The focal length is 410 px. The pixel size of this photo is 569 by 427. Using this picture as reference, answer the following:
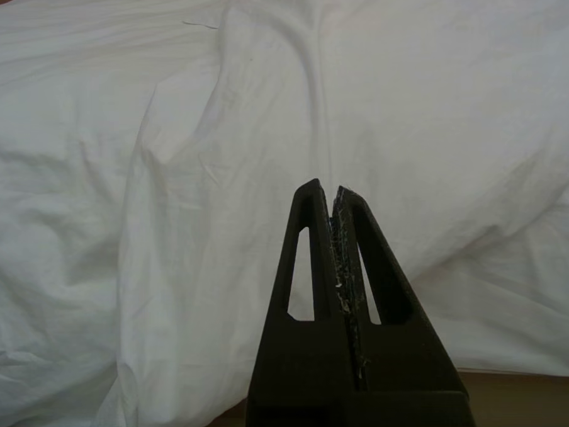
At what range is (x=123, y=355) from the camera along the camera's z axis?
1.086 ft

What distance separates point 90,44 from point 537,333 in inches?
26.27

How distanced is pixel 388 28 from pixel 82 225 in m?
0.339

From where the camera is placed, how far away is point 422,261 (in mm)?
323

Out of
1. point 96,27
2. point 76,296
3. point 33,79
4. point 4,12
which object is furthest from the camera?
point 4,12

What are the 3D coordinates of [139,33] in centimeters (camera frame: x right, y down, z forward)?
(-21.8, -27.2, 62.3)

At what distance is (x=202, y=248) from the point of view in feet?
1.101

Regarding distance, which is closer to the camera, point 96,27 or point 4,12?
point 96,27

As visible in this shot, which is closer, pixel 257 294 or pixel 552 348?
pixel 257 294

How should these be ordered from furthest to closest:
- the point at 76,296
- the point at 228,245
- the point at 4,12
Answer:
the point at 4,12
the point at 76,296
the point at 228,245

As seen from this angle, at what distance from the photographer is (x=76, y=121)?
404 mm

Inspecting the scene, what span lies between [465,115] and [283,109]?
0.486ft

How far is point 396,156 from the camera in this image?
319mm

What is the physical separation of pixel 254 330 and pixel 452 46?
298 millimetres

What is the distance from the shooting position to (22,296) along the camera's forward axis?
39.4 centimetres

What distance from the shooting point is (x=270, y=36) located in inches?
15.37

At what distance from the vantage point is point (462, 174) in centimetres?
31.3

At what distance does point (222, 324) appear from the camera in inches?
13.12

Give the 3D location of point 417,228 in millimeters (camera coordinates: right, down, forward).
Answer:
(105, 12, 316)

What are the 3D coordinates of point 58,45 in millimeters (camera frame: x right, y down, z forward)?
(-321, -240, 593)

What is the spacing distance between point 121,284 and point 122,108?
6.82 inches

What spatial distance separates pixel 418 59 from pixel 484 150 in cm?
9.9
